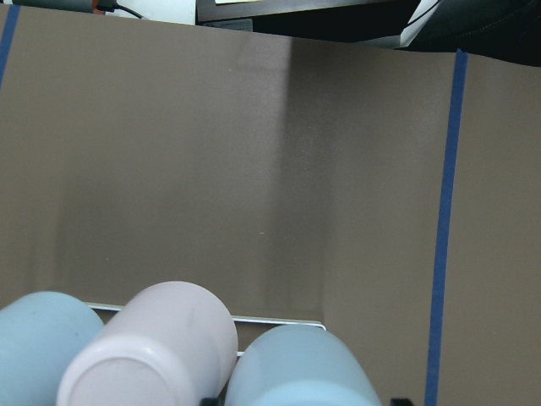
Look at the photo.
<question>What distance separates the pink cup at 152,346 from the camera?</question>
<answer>6.3 inches from the camera.</answer>
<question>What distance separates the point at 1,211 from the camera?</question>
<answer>12.9 inches from the camera.</answer>
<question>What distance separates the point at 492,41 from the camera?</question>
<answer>16.6 inches from the camera.</answer>
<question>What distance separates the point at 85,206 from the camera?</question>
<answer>13.0 inches from the camera.</answer>
